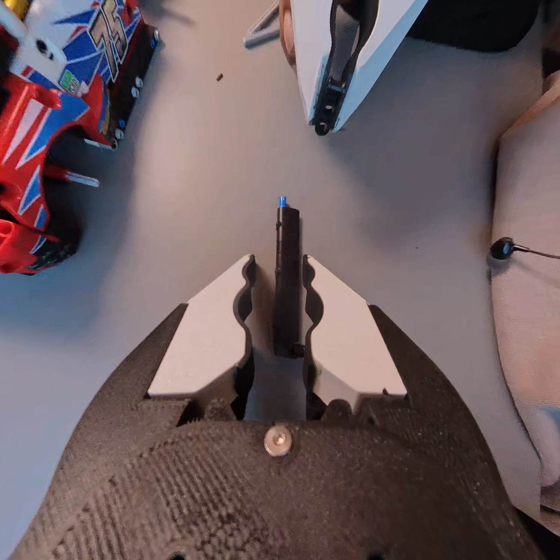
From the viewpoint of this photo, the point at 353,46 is 19.0 cm away.
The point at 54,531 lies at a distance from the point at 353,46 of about 29.3 cm.
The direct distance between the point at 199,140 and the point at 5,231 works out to 11.6 cm.
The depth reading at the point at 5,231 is 10.7 cm.
